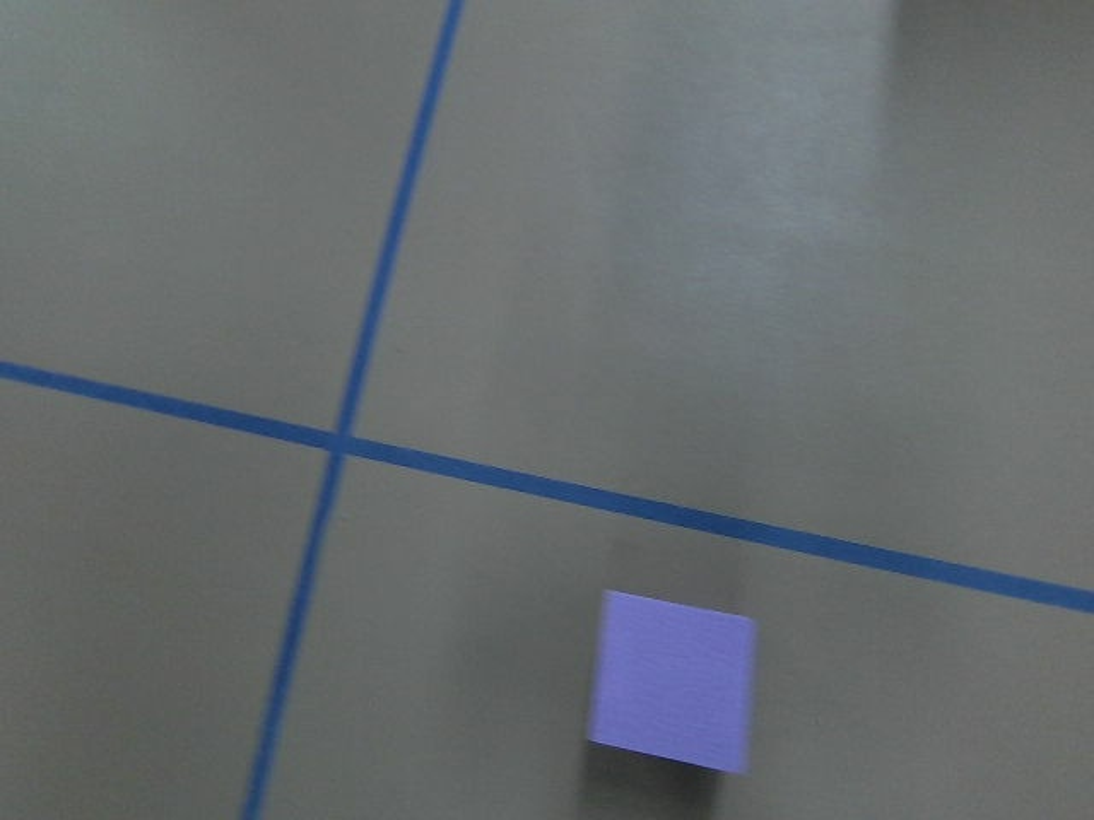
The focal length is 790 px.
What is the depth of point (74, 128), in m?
0.502
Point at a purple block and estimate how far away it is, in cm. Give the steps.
Pixel: (674, 667)
Opposite edges: (599, 667), (749, 696)
Apparent size = √((749 - 599)² + (696 - 667)²) = 153 px
True size ≈ 6.1 cm
Depth = focal length × true size / apparent size = 790 × 6.1 / 153 = 31.5 cm
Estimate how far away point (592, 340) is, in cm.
42.3
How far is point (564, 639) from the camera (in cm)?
39.0
